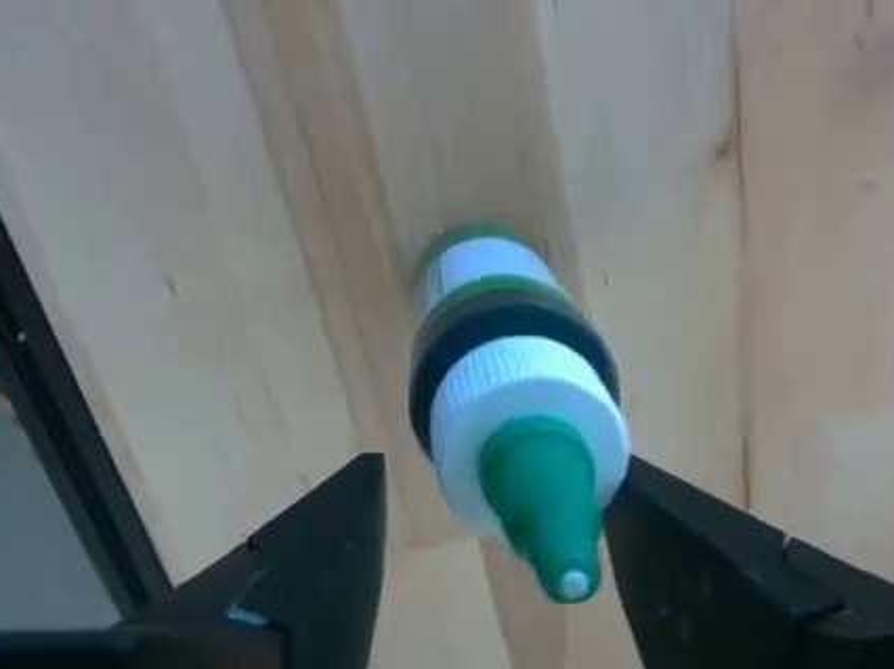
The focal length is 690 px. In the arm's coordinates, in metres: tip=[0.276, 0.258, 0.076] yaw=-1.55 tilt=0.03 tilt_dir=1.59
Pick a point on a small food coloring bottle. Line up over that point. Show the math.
Small food coloring bottle: pixel (515, 428)
Spot straight below the gripper: (493, 338)
Offset right in the image ≈ -0.002 m
Offset up in the image ≈ 0.020 m, after correcting for the viewing angle (in raw pixels, the point is below the landing spot)
Image right, in the arm's axes = (cos(yaw), sin(yaw)) = (cos(-1.55), sin(-1.55)) = (0.021, -1.000)
Image up, in the arm's axes = (-sin(yaw), cos(yaw)) = (1.000, 0.021)
Move = offset right × image right + offset up × image up = -0.002 × (0.021, -1.000) + 0.020 × (1.000, 0.021) = (0.020, 0.002) m
Goal = tip + move = (0.276, 0.258) + (0.020, 0.002) = (0.296, 0.260) m
Length of the move = √(0.020² + 0.002²) = 0.02010 m
Already lined up (within 0.02 m)? 0.02010 ≥ 0.02, so no
